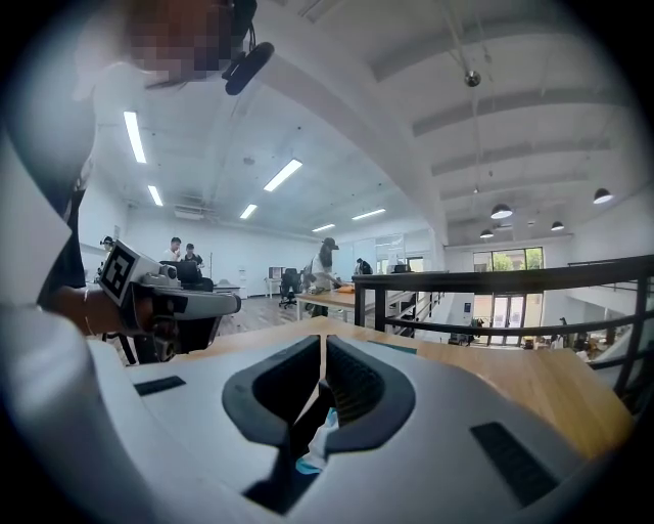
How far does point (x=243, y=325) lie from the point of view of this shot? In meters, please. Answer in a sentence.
From the viewpoint of this photo, point (x=243, y=325) is 2.931 meters away.
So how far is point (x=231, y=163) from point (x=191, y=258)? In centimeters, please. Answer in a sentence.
The distance separating point (x=231, y=163) and point (x=191, y=258) is roughly 238.3 centimeters.
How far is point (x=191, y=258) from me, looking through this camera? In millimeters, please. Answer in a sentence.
The depth of point (x=191, y=258) is 2803 millimeters.
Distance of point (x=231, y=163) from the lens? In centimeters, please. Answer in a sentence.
Point (x=231, y=163) is at a depth of 299.1 centimeters.
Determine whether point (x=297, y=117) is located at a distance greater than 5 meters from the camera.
No
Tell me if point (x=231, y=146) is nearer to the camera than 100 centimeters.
No
